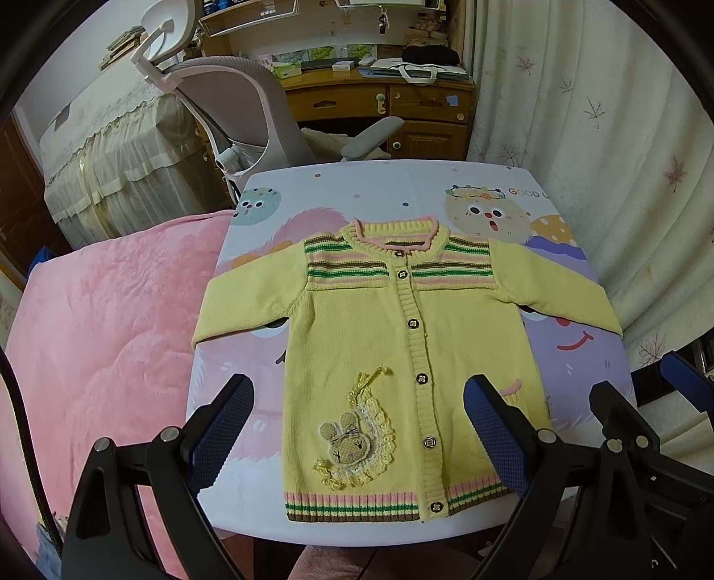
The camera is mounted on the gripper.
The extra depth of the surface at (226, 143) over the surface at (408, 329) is 36.3 cm.
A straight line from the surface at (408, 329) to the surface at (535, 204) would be 41.7 cm long.
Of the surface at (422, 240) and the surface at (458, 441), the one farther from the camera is the surface at (422, 240).
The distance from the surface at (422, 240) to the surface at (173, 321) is 54.3 cm.
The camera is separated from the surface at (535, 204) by 46.2 cm.
